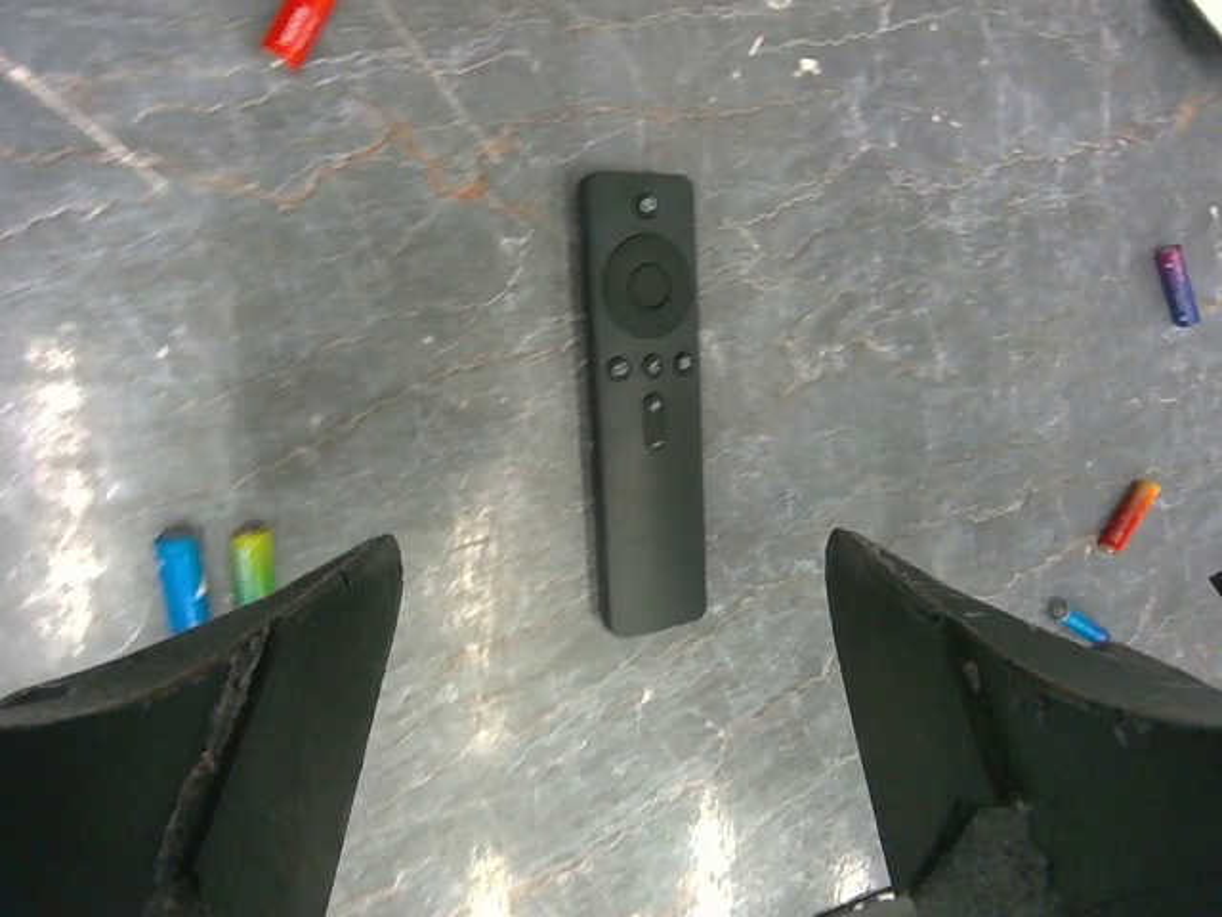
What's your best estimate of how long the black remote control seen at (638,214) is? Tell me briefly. 5.9 in.
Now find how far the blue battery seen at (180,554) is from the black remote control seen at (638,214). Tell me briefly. Straight line: 6.3 in.
